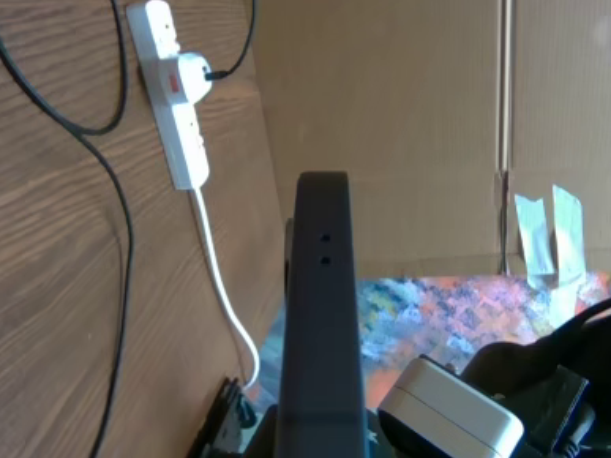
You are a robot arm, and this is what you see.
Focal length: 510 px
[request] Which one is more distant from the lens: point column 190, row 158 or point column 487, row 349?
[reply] point column 190, row 158
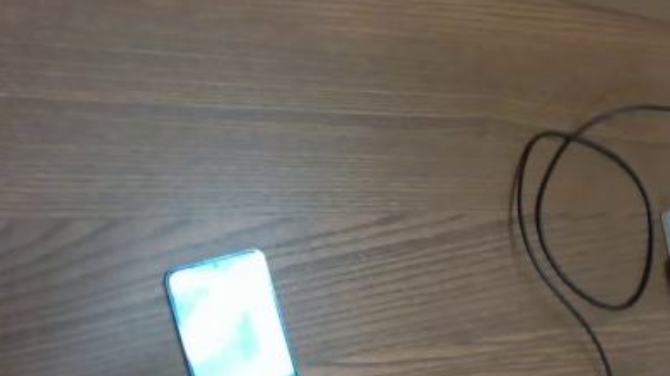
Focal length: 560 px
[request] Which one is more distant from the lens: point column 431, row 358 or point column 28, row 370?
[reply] point column 431, row 358
